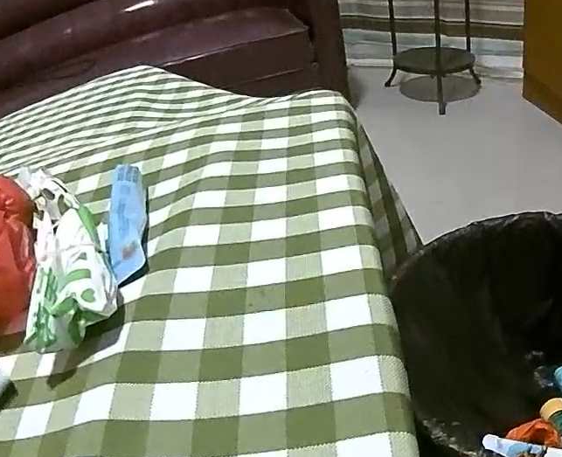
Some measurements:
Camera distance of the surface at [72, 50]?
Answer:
about 1866 mm
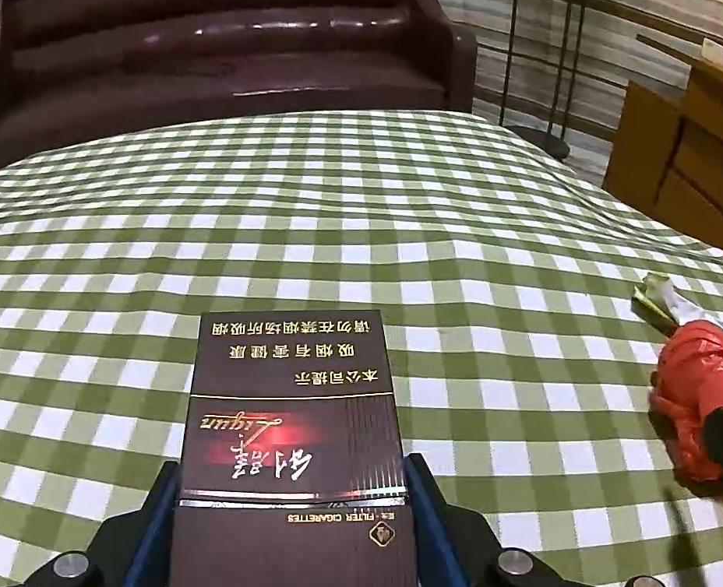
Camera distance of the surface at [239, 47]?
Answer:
about 1622 mm
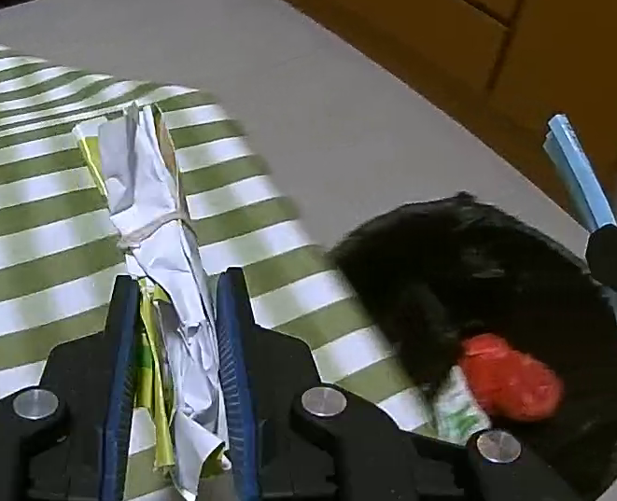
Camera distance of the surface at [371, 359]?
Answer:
about 209 mm
